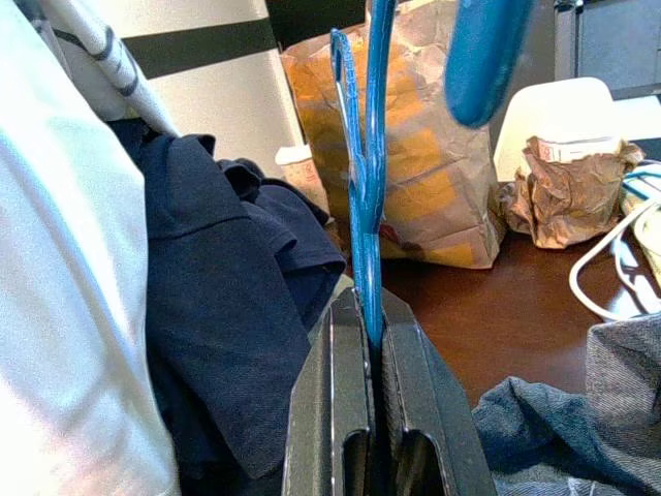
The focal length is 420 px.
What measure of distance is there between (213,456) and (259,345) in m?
0.07

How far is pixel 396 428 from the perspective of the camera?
67mm

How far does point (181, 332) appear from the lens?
0.25 metres

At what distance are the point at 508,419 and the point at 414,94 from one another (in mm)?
275

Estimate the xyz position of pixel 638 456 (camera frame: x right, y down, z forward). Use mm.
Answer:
(126, 88, 173)

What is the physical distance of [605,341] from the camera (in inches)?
6.70

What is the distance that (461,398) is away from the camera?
0.07 metres

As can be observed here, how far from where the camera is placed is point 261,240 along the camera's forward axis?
12.46 inches

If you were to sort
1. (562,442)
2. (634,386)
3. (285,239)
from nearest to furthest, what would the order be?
(634,386) → (562,442) → (285,239)

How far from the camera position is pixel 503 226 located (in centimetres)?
47.4

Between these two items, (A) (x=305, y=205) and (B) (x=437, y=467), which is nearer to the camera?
(B) (x=437, y=467)

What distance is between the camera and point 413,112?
0.38 meters

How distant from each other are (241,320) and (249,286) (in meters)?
0.03

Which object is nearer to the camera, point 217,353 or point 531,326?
point 217,353

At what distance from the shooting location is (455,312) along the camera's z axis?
1.283 feet

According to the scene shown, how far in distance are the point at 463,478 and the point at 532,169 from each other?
1.400 ft

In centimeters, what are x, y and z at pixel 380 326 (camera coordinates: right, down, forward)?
(1.0, 1.7, 8.5)
